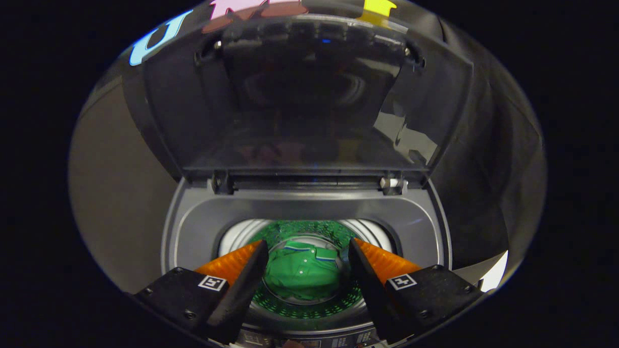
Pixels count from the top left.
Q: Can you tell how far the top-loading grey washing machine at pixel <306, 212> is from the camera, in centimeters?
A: That's 21.2cm.
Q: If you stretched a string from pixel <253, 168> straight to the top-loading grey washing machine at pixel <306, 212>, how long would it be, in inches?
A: Best guess: 3.7in.
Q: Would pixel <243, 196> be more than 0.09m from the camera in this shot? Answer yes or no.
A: Yes
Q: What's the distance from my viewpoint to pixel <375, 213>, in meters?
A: I'd estimate 0.221m.
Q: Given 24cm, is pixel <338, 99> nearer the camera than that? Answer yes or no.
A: Yes
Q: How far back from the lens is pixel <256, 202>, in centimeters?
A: Pixel <256, 202> sits about 19.5cm away.
